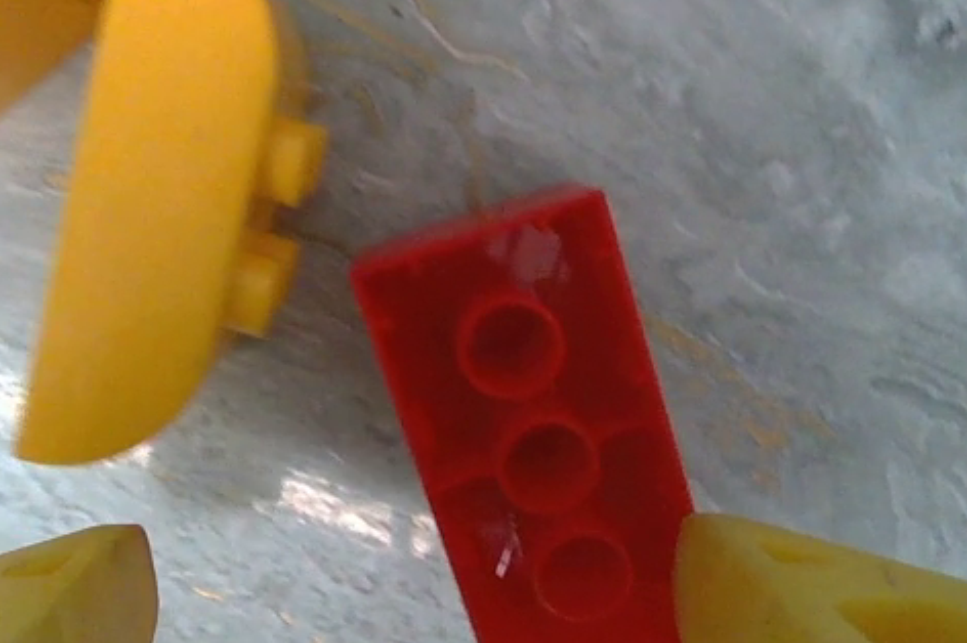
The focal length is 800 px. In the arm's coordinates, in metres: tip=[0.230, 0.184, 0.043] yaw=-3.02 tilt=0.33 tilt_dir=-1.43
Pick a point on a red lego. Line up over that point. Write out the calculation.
Red lego: pixel (537, 439)
Going straight down, the gripper lands at: (415, 520)
Error right in the picture: about 0.015 m
Error up in the picture: about 0.010 m
Picture right, in the arm's axes = (cos(yaw), sin(yaw)) = (cos(-3.02), sin(-3.02)) = (-0.993, -0.121)
Picture up, in the arm's axes = (-sin(yaw), cos(yaw)) = (0.121, -0.993)
Move = error right * picture right + error up * picture up = 0.015 * (-0.993, -0.121) + 0.010 * (0.121, -0.993) = (-0.014, -0.012) m
New position = tip + move = (0.230, 0.184) + (-0.014, -0.012) = (0.216, 0.172) m
Length of the move = sqrt((-0.014)^2 + (-0.012)^2) = 0.018 m
Lined up before moving (within 0.02 m)? 0.018 < 0.02, so yes
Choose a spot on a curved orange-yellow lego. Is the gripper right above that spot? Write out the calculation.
Curved orange-yellow lego: pixel (148, 195)
Going straight down, the gripper lands at: (415, 520)
Error right in the picture: about -0.027 m
Error up in the picture: about 0.043 m
Picture right, in the arm's axes = (cos(yaw), sin(yaw)) = (cos(-3.02), sin(-3.02)) = (-0.993, -0.121)
Picture up, in the arm's axes = (-sin(yaw), cos(yaw)) = (0.121, -0.993)
Move = error right * picture right + error up * picture up = -0.027 * (-0.993, -0.121) + 0.043 * (0.121, -0.993) = (0.032, -0.039) m
New position = tip + move = (0.230, 0.184) + (0.032, -0.039) = (0.262, 0.145) m
Length of the move = sqrt(0.032^2 + (-0.039)^2) = 0.050 m
Lined up (within 0.02 m)? 0.050 >= 0.02, so no
